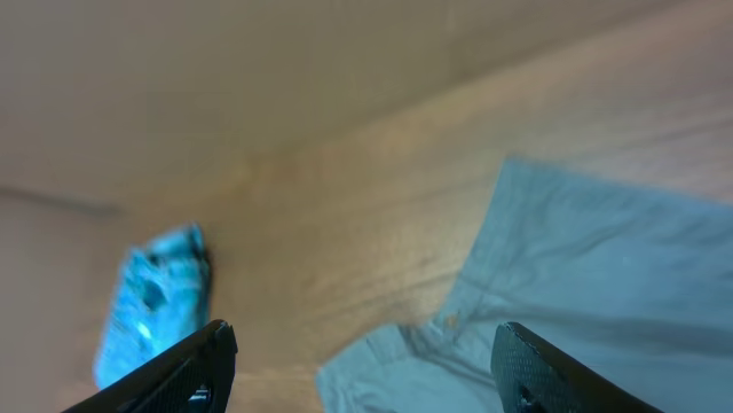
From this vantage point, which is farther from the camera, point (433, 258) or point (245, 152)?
point (245, 152)

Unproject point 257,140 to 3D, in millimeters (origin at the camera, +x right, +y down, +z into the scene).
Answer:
(-188, -114, 658)

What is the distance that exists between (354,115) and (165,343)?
48.7 centimetres

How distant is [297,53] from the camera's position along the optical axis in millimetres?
481

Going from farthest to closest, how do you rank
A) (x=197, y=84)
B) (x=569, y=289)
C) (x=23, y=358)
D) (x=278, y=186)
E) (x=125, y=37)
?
(x=23, y=358) > (x=278, y=186) > (x=197, y=84) > (x=125, y=37) > (x=569, y=289)

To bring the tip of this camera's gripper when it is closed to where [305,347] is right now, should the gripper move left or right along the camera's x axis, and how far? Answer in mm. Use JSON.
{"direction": "left", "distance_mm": 82}

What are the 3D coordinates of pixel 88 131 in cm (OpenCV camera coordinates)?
(-45.5, -12.2, 61.0)

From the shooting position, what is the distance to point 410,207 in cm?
52.0

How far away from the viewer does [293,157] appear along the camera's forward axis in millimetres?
669

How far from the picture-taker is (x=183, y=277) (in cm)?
62.2

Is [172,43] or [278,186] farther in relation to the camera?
[278,186]

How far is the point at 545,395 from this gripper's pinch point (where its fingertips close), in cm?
4.3

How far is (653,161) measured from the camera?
1.296ft

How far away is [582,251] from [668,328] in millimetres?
98

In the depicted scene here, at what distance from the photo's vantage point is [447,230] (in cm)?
48.2

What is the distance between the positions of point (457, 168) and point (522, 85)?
0.141 m

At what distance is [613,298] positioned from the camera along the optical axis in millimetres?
372

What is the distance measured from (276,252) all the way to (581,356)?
17.40 inches

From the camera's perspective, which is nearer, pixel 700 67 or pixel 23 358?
pixel 700 67

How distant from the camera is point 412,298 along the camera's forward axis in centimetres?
47.4

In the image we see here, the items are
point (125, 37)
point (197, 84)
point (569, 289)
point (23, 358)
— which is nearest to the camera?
point (569, 289)

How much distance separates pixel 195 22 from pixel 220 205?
1.228ft

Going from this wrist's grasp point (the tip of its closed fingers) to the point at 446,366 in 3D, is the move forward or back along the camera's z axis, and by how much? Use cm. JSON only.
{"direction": "forward", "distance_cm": 33.3}

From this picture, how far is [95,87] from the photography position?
0.516 meters

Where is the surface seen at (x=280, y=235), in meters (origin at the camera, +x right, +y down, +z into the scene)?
(-0.139, 0.051, 0.621)

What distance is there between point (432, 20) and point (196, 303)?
0.554 meters

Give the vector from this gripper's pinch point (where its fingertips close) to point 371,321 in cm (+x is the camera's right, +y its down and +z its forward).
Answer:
(1.1, 11.9, 39.6)
